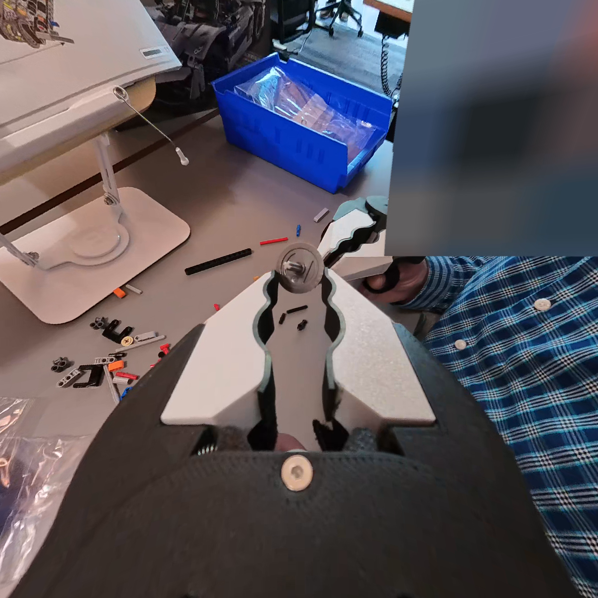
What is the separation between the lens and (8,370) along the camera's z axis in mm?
282

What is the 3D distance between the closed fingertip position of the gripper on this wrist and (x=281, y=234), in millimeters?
296

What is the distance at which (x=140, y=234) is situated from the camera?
0.390 m

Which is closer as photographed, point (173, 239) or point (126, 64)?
point (126, 64)

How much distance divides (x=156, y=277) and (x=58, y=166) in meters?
0.312

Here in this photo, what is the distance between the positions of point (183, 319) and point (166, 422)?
300 millimetres

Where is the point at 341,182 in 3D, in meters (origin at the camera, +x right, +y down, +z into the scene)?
(0.078, -0.215, 0.462)

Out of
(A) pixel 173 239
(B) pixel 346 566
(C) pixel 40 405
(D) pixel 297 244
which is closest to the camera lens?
(B) pixel 346 566

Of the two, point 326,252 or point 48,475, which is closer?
point 326,252

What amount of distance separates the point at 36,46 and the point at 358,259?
13.60 inches

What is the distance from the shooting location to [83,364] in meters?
0.295

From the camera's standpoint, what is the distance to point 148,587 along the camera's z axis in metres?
0.037

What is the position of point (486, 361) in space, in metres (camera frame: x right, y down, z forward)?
(0.184, 0.061, 0.246)

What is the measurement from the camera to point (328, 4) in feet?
9.728

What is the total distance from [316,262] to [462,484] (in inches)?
4.17

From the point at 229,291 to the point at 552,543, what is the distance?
14.72 inches

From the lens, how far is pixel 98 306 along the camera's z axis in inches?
13.03

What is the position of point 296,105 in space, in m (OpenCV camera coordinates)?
(-0.004, -0.404, 0.523)

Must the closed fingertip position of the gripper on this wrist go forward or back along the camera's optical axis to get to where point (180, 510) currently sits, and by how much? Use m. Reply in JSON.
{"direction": "back", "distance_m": 0.107}

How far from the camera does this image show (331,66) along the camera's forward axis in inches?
100.35

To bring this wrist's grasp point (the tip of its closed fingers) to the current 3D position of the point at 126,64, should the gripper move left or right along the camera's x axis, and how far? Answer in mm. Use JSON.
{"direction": "left", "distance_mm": 191}

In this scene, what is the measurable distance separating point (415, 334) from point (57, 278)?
20.34 inches

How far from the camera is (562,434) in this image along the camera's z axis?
0.172 meters

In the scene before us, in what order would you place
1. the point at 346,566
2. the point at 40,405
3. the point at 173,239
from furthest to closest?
the point at 173,239 → the point at 40,405 → the point at 346,566

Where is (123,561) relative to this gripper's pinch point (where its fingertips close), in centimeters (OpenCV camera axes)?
(-2.7, 5.6, -11.3)

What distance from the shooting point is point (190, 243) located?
1.309ft

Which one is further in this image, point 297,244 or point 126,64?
point 126,64
